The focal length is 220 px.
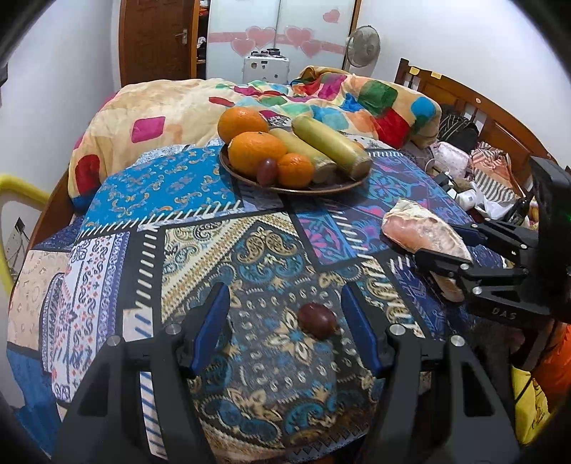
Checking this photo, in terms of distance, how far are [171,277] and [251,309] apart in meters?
0.068

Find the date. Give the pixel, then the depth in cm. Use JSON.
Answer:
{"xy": [317, 320], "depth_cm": 12.6}

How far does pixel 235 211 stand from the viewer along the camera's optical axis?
0.207 meters

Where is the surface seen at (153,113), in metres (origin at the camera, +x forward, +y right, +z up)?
(0.450, -0.358, 0.313)

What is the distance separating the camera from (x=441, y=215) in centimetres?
24.2

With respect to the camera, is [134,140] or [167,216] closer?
[167,216]

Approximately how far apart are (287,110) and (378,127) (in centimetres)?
29.6

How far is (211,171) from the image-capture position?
0.832 feet

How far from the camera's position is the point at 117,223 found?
0.182 m

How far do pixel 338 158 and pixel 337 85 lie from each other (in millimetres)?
790

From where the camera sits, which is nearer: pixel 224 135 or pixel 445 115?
pixel 224 135

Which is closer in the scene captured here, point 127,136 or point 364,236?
point 364,236

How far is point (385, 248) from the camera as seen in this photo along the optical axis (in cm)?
18.8

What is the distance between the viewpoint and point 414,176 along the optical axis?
30.6cm

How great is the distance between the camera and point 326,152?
23.4 cm

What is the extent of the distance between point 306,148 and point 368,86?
0.680m

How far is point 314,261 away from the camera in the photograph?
0.173 meters

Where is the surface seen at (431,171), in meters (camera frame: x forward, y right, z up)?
(0.799, 0.646, 0.261)
